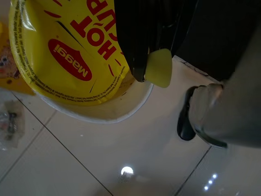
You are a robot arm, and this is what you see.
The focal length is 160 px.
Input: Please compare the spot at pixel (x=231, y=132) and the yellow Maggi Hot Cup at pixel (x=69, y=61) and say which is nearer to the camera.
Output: the yellow Maggi Hot Cup at pixel (x=69, y=61)
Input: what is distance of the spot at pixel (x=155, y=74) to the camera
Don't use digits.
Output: eight centimetres
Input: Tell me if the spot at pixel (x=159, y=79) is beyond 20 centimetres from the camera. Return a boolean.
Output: false
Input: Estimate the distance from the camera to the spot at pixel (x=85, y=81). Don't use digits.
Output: twelve centimetres
